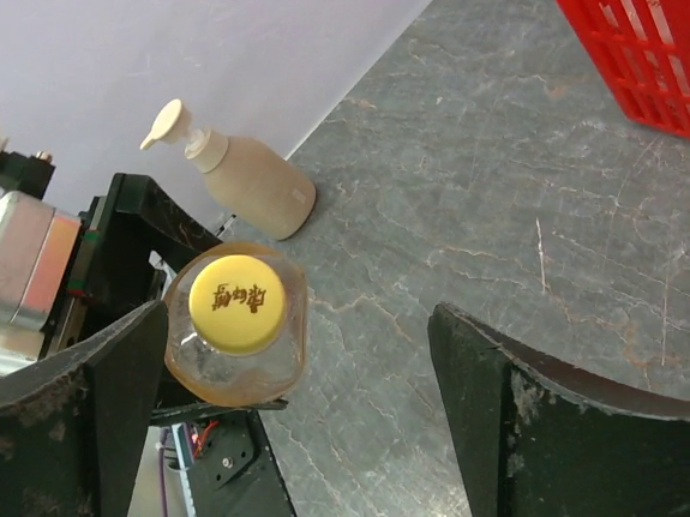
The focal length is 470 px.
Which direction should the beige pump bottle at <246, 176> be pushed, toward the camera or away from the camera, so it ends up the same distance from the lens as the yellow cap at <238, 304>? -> toward the camera
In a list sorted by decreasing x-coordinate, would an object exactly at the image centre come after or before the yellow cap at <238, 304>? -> before
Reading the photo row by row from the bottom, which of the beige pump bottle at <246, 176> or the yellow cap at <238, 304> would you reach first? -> the yellow cap
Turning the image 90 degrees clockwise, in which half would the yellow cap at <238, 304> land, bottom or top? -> top
